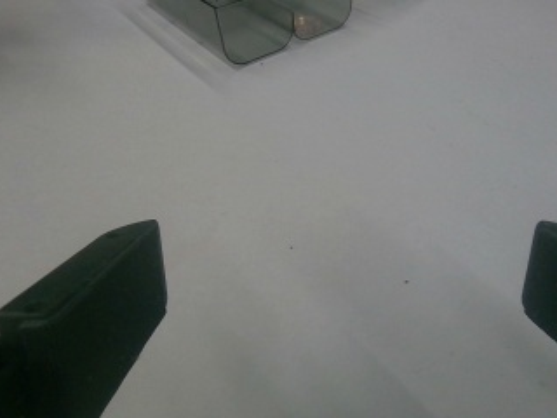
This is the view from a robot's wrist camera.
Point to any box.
[255, 21]
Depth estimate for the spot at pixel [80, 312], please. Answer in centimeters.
6.3
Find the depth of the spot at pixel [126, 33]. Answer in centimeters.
34.6
